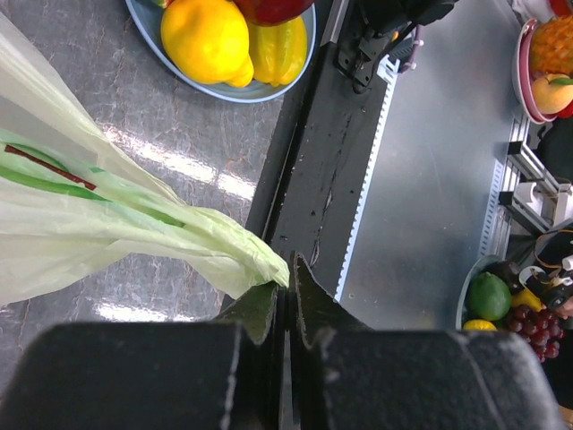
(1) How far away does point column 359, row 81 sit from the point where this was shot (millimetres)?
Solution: 455
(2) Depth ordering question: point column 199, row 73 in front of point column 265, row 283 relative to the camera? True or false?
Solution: False.
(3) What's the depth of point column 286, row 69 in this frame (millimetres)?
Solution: 336
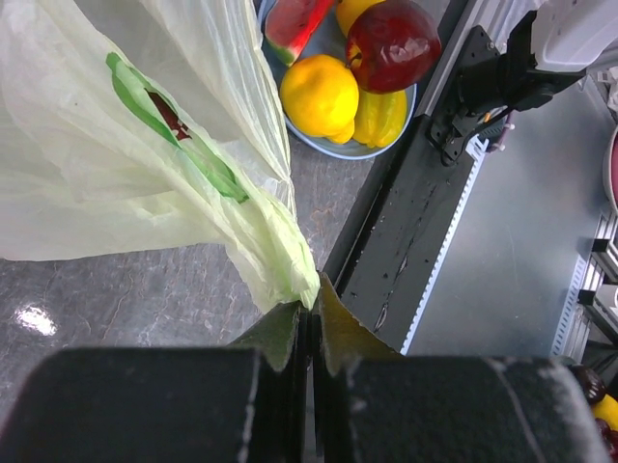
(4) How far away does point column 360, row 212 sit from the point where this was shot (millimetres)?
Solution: 446
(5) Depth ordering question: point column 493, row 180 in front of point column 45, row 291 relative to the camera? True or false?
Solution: False.
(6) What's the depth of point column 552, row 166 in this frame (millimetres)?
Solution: 662
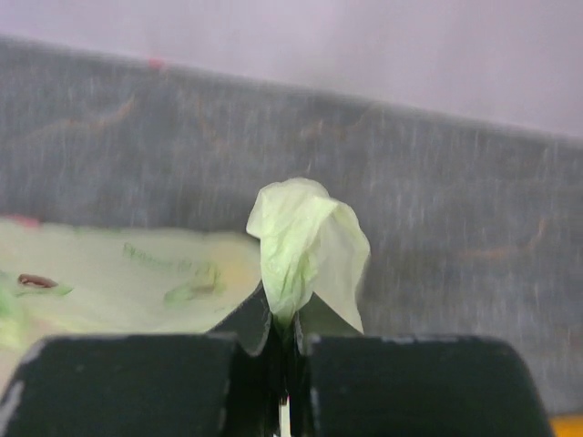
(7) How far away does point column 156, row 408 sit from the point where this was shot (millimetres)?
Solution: 30
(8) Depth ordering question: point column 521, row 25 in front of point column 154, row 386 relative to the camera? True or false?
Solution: False.
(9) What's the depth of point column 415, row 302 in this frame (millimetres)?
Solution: 402
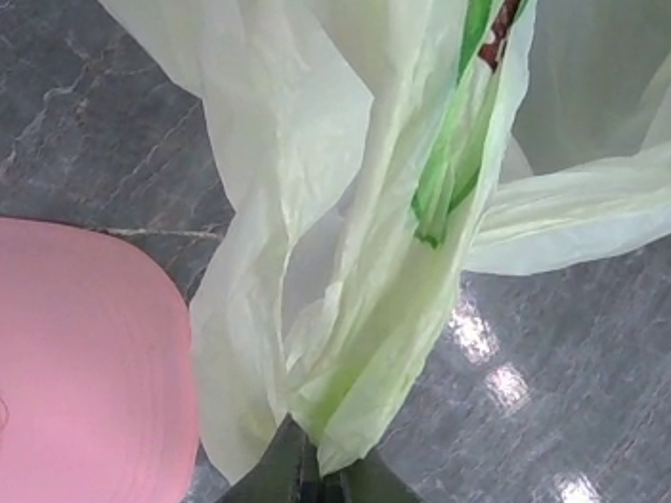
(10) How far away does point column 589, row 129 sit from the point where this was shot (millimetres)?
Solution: 351
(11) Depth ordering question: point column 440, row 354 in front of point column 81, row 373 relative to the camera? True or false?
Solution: False.
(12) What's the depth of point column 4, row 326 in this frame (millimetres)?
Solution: 281
